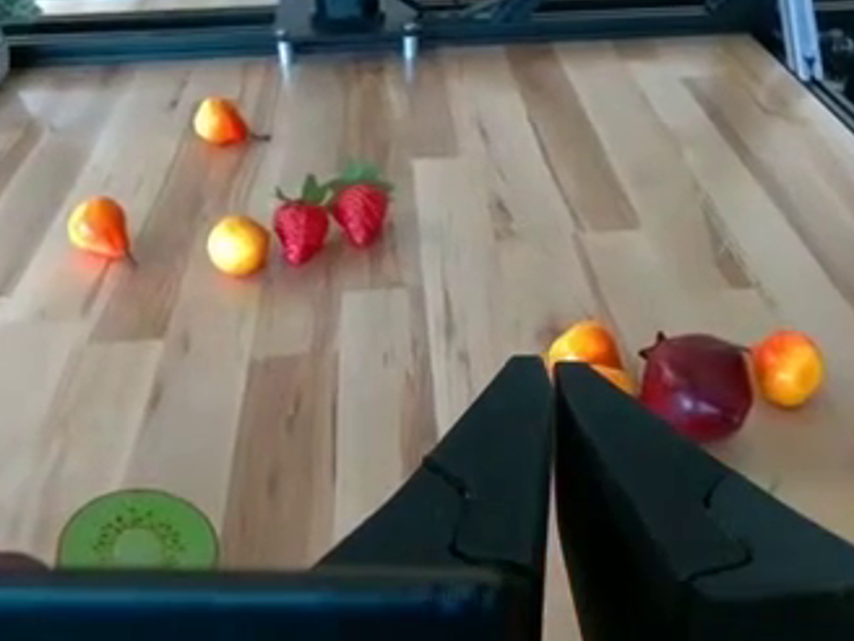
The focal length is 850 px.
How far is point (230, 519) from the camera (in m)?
0.334
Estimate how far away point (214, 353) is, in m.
0.416
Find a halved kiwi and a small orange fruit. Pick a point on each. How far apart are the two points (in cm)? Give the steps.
Halved kiwi: pixel (136, 530), depth ≈ 29.0 cm
Small orange fruit: pixel (235, 235), depth ≈ 45.8 cm
Offset in the image plane ≈ 10.8 cm
Depth offset = 45.8 - 29.0 = 16.8 cm
Straight-line distance = √(offset in the image plane² + depth offset²) = √(10.8² + 16.8²) = 20.0 cm
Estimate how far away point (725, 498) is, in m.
0.069
